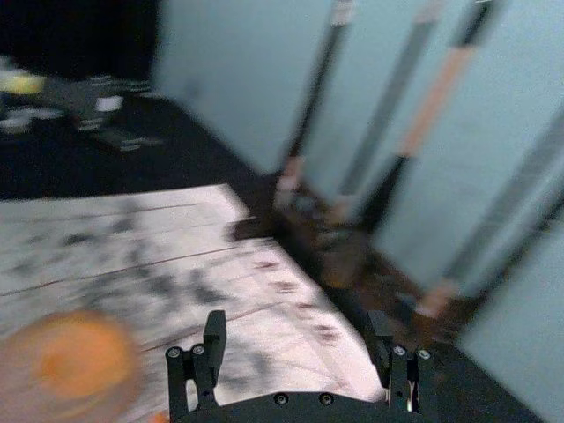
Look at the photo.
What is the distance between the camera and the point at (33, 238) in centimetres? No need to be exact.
Close to 36 cm.

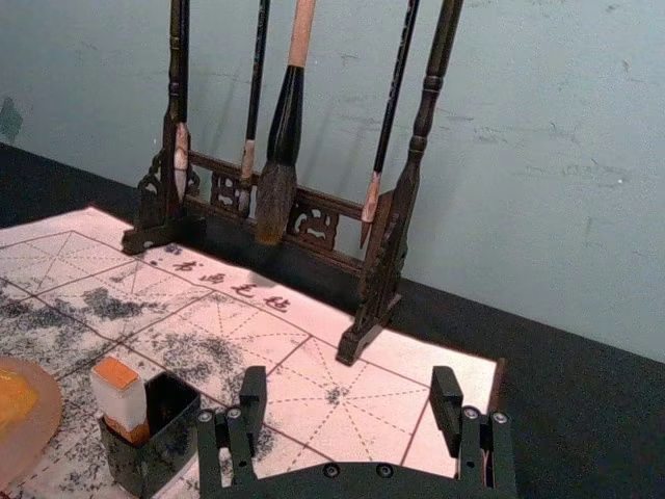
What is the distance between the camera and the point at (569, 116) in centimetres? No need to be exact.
Close to 36 cm.

